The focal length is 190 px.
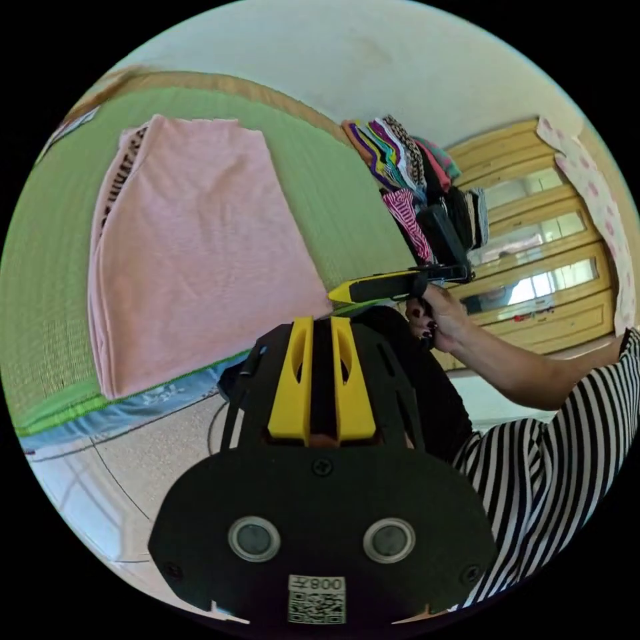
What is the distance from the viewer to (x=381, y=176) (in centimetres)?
82.5

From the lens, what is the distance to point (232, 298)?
224 millimetres

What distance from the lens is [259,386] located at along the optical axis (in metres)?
0.077

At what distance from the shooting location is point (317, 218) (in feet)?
1.255

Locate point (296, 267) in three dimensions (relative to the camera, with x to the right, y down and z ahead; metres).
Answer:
(-0.043, -0.096, 0.297)

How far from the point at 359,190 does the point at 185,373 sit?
0.724 meters

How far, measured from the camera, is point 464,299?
139.9 cm

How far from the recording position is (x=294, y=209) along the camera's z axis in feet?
1.135

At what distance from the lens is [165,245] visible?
169 millimetres

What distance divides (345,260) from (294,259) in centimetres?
14.9

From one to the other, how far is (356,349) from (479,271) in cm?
180.7

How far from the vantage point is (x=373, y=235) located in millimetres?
519

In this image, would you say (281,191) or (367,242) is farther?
(367,242)

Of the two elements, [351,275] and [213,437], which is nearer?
[351,275]

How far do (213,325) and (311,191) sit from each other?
0.396 m

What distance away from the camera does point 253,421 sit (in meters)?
0.064

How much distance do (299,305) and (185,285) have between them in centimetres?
16.2

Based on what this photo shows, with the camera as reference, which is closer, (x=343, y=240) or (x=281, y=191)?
(x=281, y=191)

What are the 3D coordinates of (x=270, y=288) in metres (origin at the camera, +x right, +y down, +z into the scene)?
(-0.075, -0.054, 0.261)

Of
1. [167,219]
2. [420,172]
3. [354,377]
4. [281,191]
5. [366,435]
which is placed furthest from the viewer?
[420,172]

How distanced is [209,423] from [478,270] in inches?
81.79

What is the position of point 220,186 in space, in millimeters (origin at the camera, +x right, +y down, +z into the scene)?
(-160, -218, 220)

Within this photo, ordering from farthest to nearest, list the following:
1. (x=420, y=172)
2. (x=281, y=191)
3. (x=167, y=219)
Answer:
1. (x=420, y=172)
2. (x=281, y=191)
3. (x=167, y=219)
